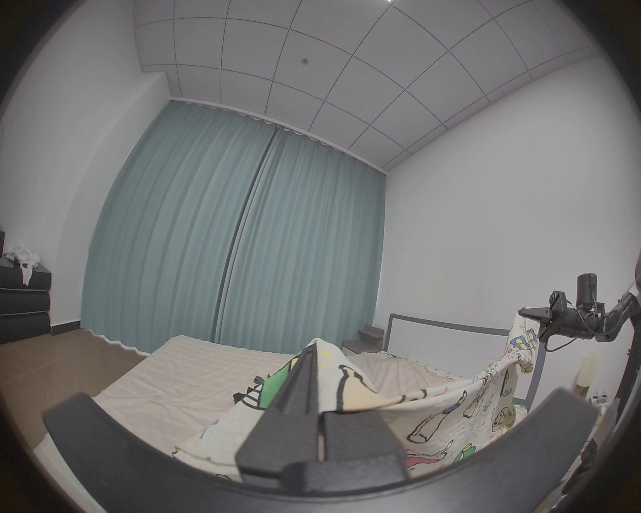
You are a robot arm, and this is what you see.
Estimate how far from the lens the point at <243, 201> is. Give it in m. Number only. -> 1.61
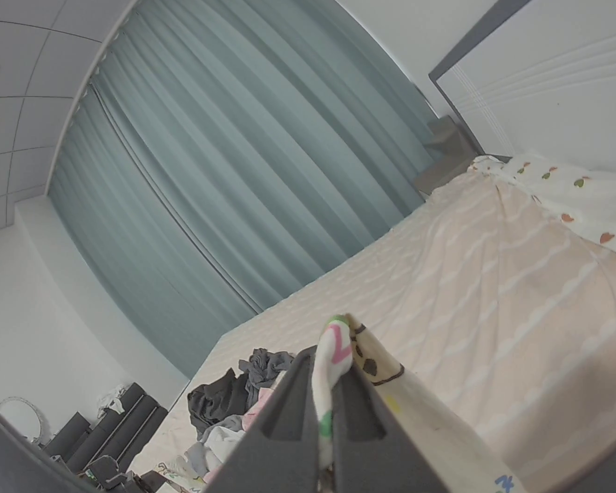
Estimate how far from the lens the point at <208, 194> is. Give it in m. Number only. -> 1.53
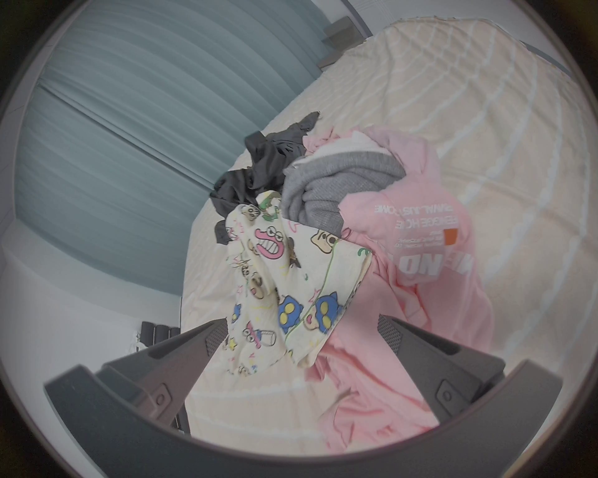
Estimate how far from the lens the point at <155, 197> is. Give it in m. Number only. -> 1.06
